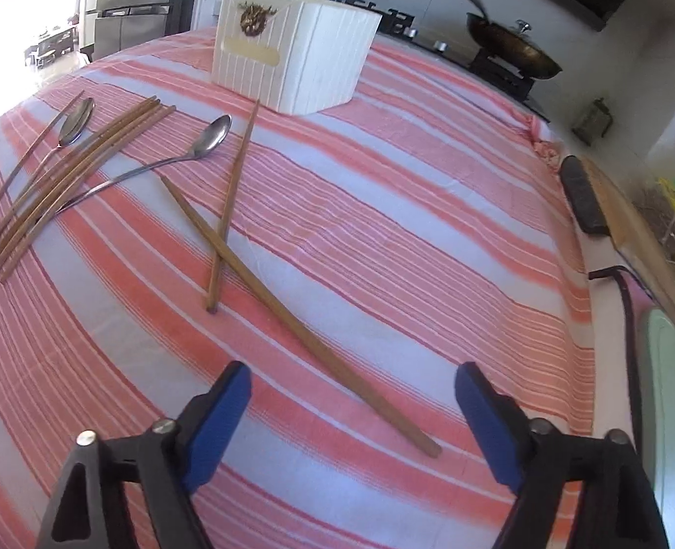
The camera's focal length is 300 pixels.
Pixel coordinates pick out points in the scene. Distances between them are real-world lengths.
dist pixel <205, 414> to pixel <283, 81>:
11.2 inches
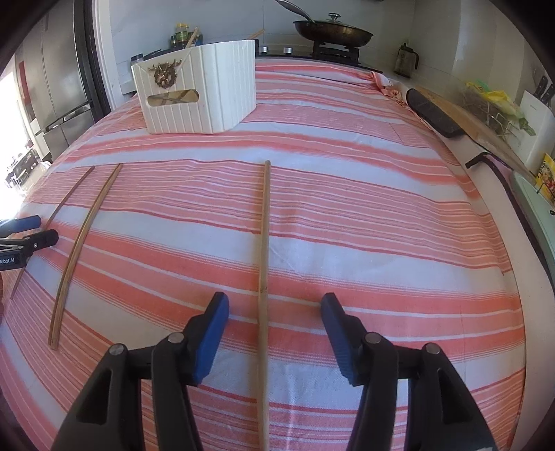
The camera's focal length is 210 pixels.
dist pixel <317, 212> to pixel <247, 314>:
3.7 inches
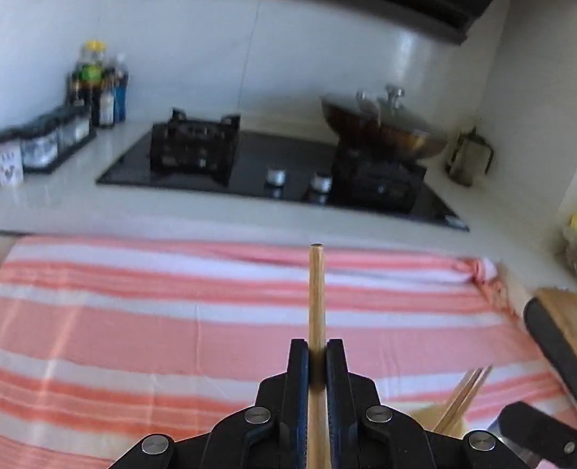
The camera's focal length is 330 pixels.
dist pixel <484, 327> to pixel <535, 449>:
16.9 inches
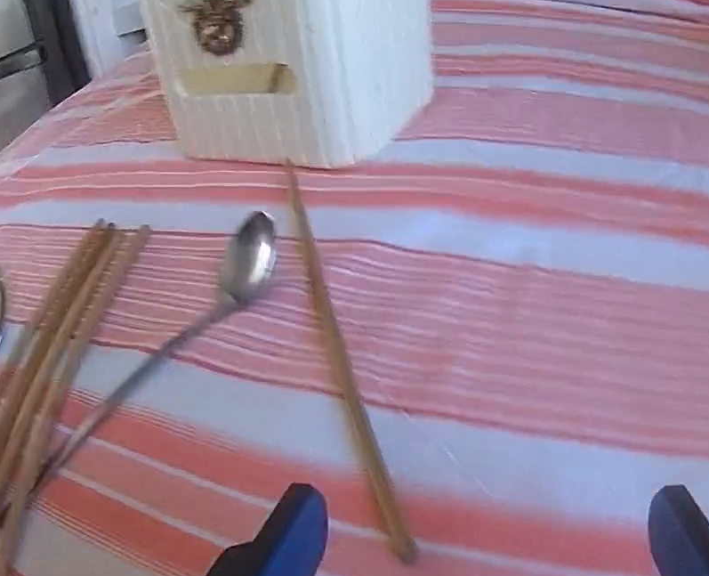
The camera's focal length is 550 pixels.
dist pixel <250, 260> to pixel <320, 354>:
2.1 inches
